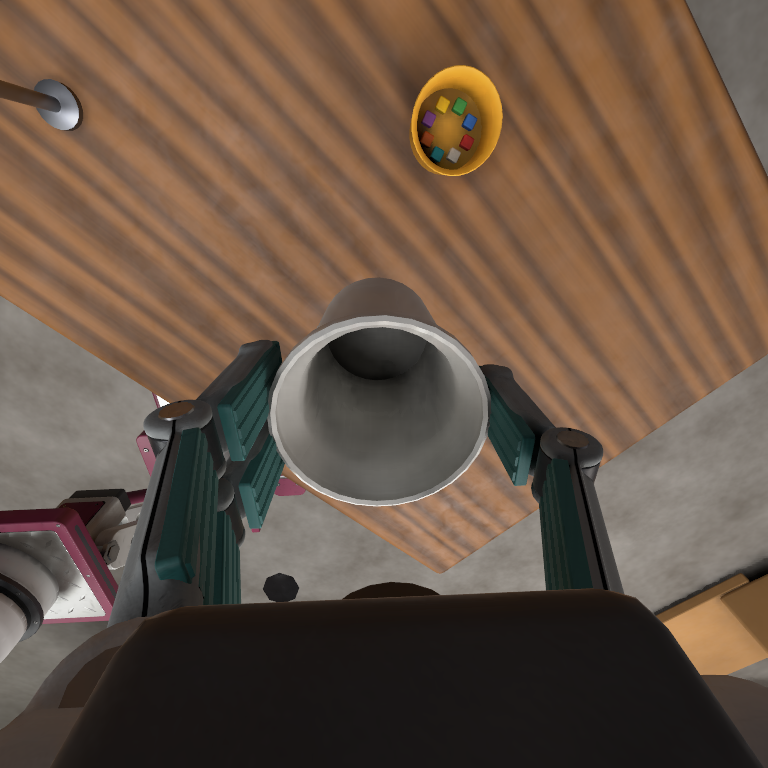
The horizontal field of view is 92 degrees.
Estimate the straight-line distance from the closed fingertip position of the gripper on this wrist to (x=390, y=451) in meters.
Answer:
0.034

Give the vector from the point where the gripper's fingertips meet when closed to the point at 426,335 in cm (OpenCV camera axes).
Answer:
(1.5, -2.5, -1.2)

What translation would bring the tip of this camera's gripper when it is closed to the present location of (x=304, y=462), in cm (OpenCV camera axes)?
(-2.9, 2.1, 0.5)

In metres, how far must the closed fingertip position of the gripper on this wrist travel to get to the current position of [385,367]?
0.084

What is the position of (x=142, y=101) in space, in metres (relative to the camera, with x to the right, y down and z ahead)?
(-0.296, -0.346, 0.450)

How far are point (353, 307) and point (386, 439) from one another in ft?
0.202

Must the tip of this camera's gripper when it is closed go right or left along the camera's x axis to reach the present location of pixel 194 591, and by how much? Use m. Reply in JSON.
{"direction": "left", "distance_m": 0.028}

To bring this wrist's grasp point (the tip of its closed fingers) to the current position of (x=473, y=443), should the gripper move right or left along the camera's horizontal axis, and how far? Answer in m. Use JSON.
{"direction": "right", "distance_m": 0.033}

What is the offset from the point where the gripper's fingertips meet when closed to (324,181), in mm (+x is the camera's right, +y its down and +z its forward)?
(-79, -282, 364)

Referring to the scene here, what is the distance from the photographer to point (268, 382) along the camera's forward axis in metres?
0.121

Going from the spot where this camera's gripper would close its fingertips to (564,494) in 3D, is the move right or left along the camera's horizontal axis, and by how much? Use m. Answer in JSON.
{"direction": "right", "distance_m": 0.040}

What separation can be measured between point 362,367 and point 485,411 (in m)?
0.104

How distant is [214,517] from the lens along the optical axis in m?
0.078

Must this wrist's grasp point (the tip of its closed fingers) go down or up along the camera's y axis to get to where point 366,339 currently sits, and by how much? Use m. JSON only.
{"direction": "up", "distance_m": 0.034}

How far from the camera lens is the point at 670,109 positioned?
0.474 m

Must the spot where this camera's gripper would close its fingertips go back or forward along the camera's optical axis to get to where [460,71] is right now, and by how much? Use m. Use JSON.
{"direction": "forward", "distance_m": 0.267}

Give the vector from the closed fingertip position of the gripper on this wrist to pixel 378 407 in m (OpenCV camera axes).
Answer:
(-0.002, 0.003, 0.059)

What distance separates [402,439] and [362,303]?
0.204ft

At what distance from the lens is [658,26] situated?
0.436m

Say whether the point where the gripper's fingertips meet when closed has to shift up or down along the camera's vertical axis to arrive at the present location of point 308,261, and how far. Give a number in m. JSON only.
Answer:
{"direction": "up", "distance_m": 0.190}
